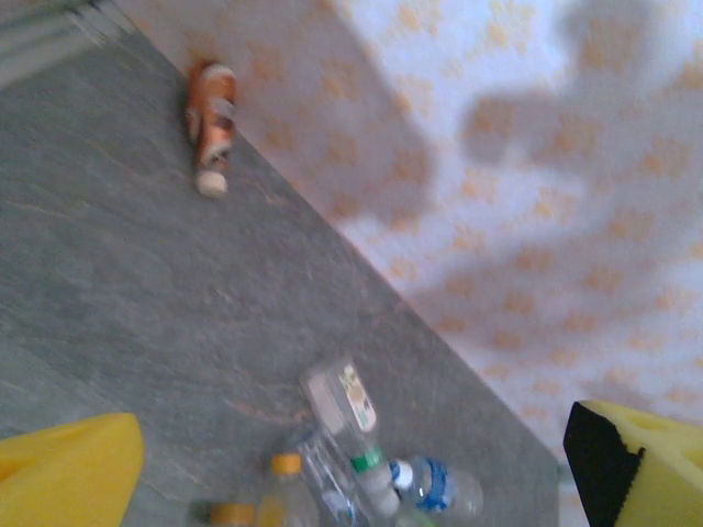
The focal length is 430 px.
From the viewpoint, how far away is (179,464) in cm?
41.0

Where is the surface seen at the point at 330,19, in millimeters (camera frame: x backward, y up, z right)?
(-481, 275, -18)

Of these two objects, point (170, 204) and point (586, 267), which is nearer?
point (170, 204)

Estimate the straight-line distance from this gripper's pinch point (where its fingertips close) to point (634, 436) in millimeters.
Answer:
52

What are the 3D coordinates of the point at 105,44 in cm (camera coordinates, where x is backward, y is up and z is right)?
(-50.7, 26.1, -28.5)

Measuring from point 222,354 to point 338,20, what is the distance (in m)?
0.394

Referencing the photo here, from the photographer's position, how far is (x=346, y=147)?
0.586 metres

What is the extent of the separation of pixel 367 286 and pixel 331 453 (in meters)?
0.266

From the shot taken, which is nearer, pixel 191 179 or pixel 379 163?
pixel 191 179

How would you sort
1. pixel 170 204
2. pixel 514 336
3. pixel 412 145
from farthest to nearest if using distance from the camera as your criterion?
pixel 514 336, pixel 412 145, pixel 170 204

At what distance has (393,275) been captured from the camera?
72.0cm

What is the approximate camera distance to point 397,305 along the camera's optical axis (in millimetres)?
722

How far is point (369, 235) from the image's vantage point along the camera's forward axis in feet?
2.223

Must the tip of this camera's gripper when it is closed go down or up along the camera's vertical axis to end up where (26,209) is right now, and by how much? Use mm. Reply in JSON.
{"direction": "up", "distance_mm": 86}

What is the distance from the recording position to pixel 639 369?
686 millimetres

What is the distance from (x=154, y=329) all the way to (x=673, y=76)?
569 mm

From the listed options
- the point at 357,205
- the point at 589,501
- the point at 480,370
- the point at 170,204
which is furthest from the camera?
the point at 480,370

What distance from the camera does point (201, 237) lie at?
50.9 centimetres

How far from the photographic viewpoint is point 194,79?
52.7 cm

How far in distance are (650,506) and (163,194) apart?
20.13 inches

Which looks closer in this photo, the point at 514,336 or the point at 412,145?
the point at 412,145

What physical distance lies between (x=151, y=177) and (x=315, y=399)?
1.054ft

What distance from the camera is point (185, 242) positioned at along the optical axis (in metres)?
0.492

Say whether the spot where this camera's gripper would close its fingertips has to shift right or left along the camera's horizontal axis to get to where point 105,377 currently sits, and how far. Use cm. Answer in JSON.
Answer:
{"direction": "left", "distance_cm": 22.1}

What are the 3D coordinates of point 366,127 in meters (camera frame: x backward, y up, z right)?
(-0.557, 0.176, 0.026)

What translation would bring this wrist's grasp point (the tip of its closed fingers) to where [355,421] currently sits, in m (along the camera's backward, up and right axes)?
(-0.410, -0.148, 0.010)

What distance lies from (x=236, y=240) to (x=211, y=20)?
0.893 ft
